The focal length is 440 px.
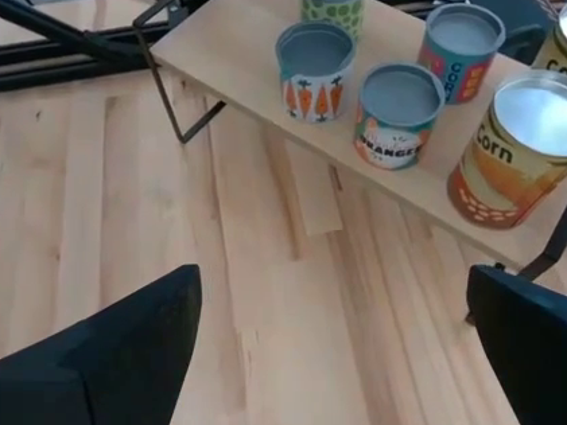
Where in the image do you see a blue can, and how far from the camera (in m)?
(462, 50), 0.346 m

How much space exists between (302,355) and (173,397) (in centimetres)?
36.5

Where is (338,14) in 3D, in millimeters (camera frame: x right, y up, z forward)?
(50, 179, 392)

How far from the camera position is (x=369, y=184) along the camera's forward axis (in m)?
0.37

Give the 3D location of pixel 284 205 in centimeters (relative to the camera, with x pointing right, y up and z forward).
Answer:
(0.2, 0.9, 51.9)

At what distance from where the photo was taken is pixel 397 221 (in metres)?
0.50

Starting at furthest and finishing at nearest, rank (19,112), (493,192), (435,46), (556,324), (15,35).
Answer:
(15,35) > (19,112) > (435,46) > (493,192) > (556,324)

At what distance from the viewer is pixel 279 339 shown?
1.464 ft

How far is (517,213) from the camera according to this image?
1.007 ft

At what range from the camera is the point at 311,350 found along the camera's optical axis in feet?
1.44

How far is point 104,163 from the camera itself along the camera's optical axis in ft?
1.84

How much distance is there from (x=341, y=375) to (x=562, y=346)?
1.241 feet

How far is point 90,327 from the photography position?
0.07m

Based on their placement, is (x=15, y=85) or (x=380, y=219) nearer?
(x=380, y=219)

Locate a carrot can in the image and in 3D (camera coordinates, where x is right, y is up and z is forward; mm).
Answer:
(317, 71), at (27, 112, 349)

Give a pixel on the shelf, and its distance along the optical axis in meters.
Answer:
[236,54], 0.433 meters

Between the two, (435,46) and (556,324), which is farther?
(435,46)

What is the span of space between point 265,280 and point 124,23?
481 millimetres

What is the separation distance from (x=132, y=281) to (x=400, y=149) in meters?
0.32

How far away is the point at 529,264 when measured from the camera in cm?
30.8
